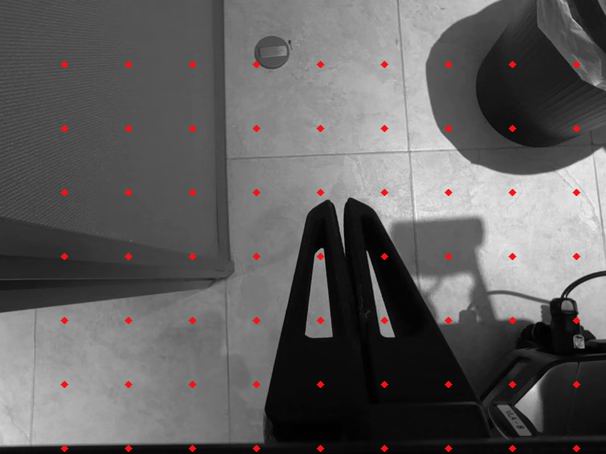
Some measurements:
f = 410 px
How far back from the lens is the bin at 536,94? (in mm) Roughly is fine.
556 millimeters.
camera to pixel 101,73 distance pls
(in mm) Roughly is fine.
304 millimeters.
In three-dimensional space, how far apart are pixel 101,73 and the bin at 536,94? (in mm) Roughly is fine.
530 millimeters.
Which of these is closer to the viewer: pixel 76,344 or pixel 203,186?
Pixel 203,186.
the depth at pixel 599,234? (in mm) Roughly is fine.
663 millimeters.
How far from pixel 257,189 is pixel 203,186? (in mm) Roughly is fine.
148 millimeters.
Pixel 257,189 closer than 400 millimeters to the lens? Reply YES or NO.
NO.
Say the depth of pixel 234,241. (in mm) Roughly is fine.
660 millimeters.
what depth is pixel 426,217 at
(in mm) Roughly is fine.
666 millimeters.
